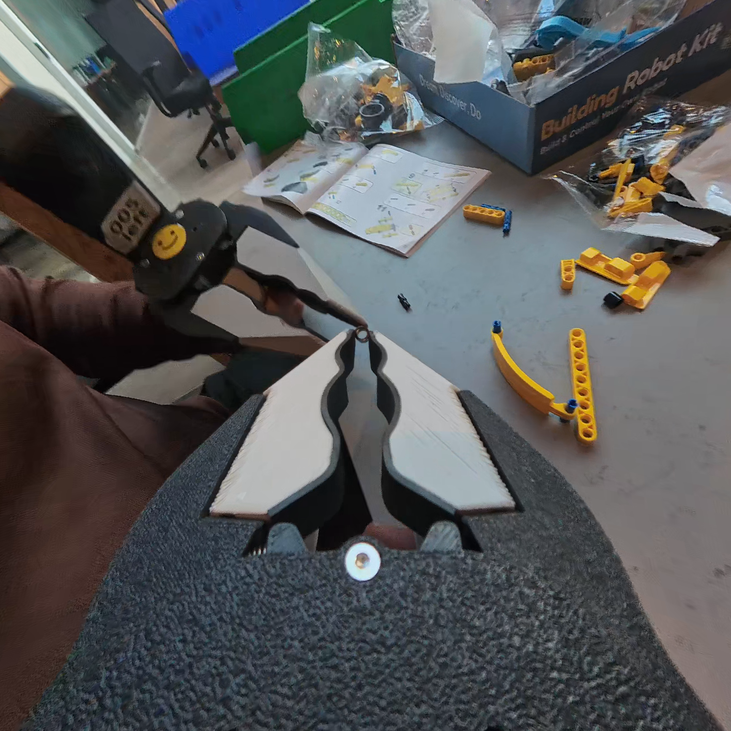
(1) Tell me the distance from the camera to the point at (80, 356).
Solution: 0.311 m.
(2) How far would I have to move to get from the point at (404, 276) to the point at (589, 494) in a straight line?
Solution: 0.206 m.
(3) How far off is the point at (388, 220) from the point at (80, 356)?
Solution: 0.344 m.
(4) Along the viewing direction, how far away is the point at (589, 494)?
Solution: 0.156 m.
